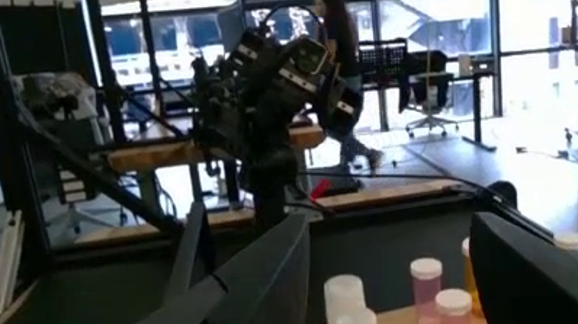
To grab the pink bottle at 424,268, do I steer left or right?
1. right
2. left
1
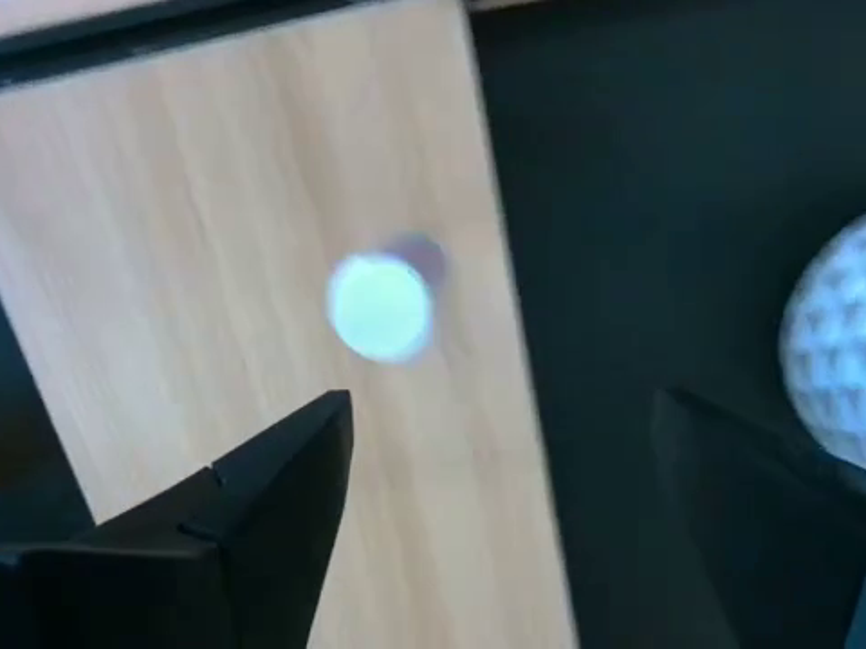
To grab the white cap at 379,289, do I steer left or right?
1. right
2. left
2
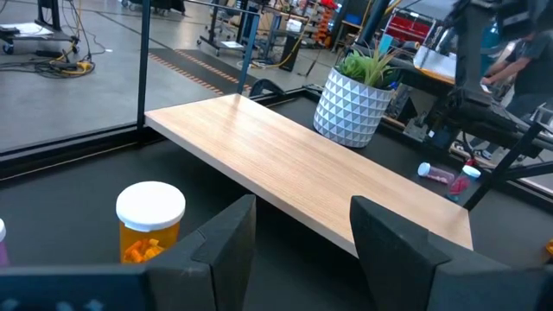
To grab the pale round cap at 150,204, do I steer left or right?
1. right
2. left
2
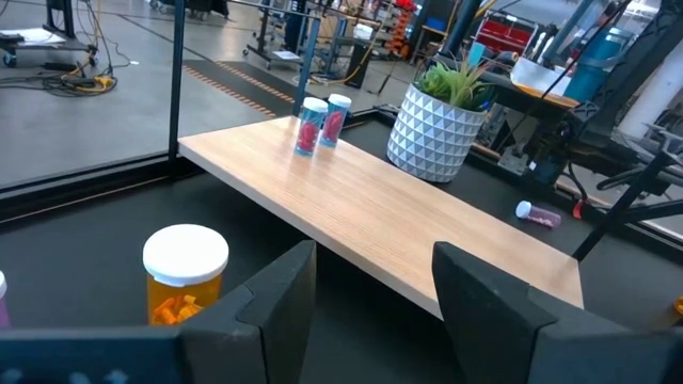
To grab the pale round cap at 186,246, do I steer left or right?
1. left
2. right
1
